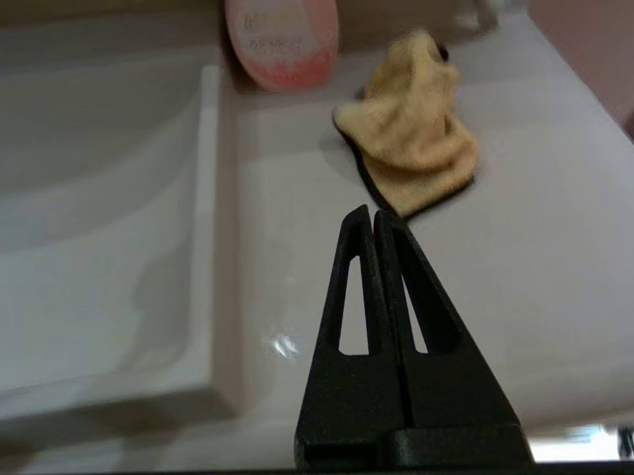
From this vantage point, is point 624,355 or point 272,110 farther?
point 272,110

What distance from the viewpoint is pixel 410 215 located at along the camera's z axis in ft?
1.122

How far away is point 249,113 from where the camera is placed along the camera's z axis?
42.4 centimetres

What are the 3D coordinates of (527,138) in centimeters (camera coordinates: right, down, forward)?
(19.3, -9.1, 37.7)

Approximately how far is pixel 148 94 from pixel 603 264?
0.428m

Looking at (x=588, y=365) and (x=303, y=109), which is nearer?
(x=588, y=365)

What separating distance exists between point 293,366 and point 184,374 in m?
0.074

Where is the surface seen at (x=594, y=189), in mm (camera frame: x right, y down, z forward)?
(233, -41, 340)

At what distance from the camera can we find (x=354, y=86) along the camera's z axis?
0.436m

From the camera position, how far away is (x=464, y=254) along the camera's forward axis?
318 mm

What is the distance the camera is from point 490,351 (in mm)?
276

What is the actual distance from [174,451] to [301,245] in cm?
16.3

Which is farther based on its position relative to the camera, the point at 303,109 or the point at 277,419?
the point at 303,109

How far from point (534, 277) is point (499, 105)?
18.9cm

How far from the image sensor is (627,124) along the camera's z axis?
0.641 m

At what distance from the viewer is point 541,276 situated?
302mm

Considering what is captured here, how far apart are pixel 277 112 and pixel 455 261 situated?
0.751 ft

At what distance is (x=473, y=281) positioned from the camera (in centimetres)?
30.5

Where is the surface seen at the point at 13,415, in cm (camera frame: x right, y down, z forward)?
(-16.4, 9.7, 24.0)

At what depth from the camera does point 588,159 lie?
35.7 cm

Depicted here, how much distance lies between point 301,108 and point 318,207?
0.124 metres
